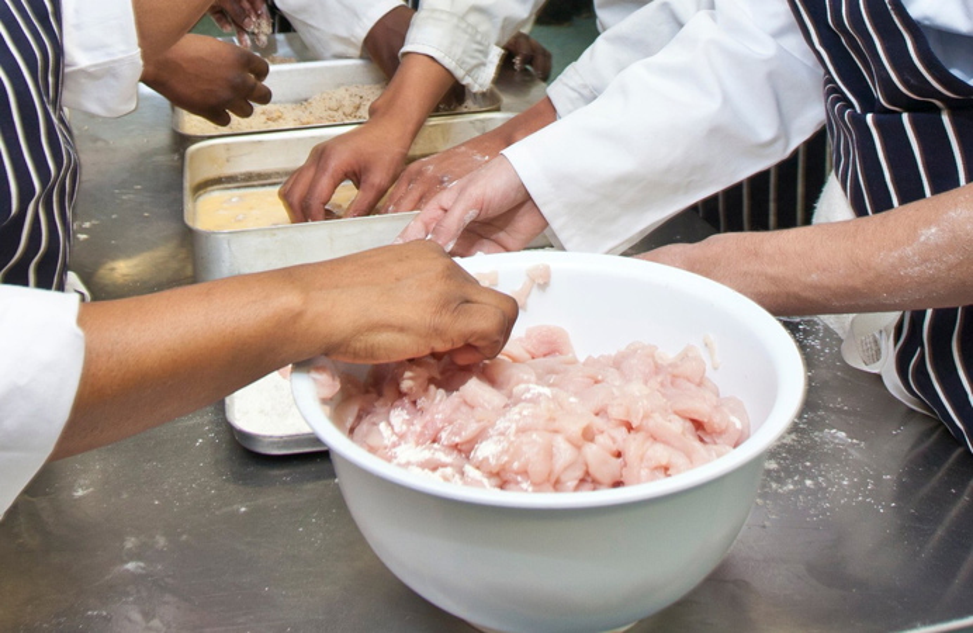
**From where this photo was taken, how far away is the deep metal tray seen at (315, 85) in feet? Reply in plain English.**
5.0 feet or so.

**What is the longest measurement of the deep metal tray seen at (315, 85) in feet? Reply in plain English.**
Approximately 1.1 feet.

